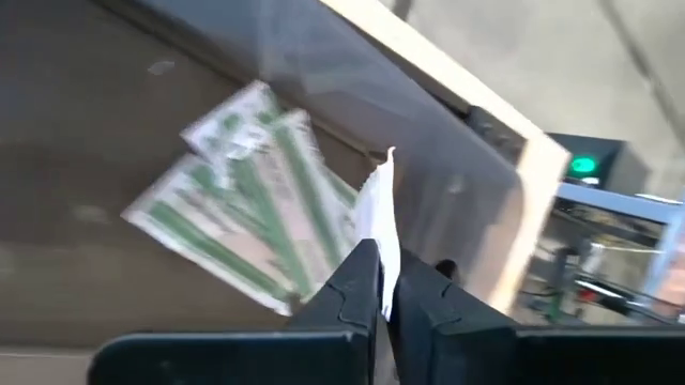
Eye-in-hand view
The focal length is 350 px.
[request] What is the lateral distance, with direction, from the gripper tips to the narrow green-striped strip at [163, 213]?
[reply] 0.083 m to the left
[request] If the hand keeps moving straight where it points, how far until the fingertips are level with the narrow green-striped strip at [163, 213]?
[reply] About 0.028 m
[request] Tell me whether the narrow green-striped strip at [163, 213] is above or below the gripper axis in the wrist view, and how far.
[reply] 0.001 m up
